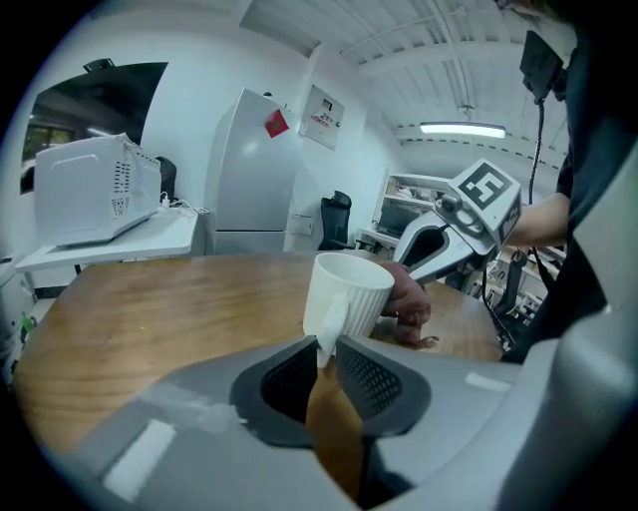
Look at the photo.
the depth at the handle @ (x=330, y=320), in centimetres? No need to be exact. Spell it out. eleven centimetres
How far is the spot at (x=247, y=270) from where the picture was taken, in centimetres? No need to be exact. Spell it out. thirty-one centimetres
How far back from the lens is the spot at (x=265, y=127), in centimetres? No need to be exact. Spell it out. seventy centimetres
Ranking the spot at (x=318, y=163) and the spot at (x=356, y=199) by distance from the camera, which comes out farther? the spot at (x=356, y=199)
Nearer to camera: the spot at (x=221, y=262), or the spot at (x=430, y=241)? the spot at (x=430, y=241)
